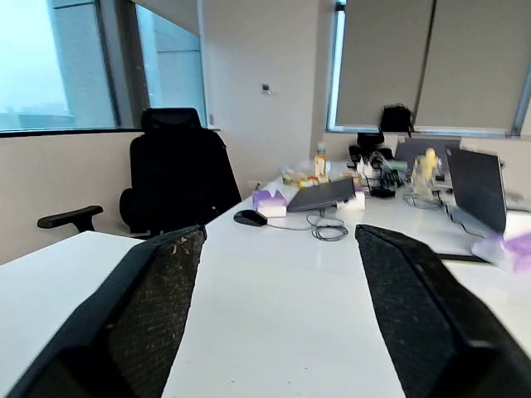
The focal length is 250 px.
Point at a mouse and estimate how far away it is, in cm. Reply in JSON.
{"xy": [250, 217], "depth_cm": 71.2}
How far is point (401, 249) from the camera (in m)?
0.070
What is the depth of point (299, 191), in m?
1.017
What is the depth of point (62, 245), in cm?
56.1
